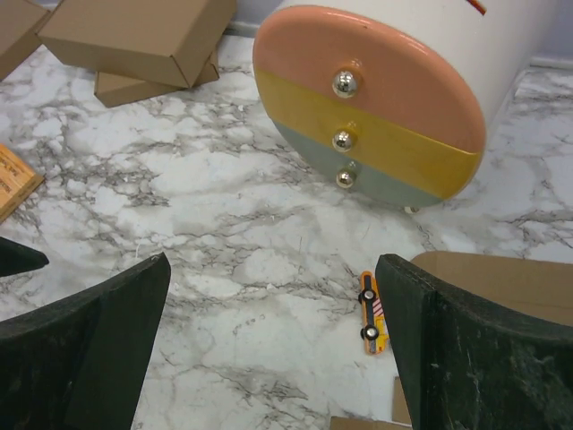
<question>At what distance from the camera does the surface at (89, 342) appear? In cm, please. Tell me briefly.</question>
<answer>The estimated depth of the surface at (89, 342) from the camera is 8.8 centimetres.</answer>
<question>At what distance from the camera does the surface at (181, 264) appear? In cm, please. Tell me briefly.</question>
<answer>The estimated depth of the surface at (181, 264) from the camera is 46.2 centimetres.</answer>
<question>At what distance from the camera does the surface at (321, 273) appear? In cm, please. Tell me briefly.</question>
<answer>The estimated depth of the surface at (321, 273) from the camera is 42.9 centimetres.</answer>
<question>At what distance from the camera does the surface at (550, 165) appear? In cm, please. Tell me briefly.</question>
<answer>The estimated depth of the surface at (550, 165) from the camera is 43.5 centimetres.</answer>
